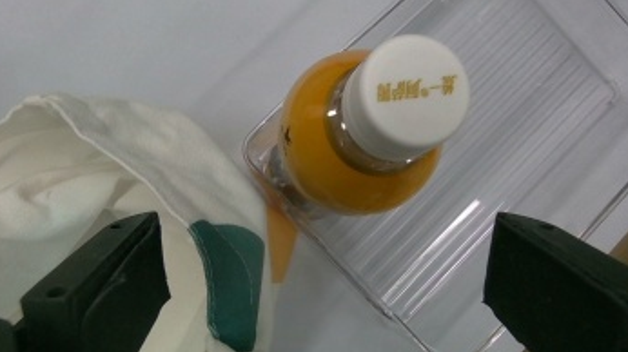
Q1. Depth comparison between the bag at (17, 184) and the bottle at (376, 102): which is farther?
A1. bag

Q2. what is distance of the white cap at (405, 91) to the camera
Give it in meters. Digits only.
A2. 0.096

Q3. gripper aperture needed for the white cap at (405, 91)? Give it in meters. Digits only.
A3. 0.032

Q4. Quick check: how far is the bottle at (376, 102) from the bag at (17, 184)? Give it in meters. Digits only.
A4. 0.161

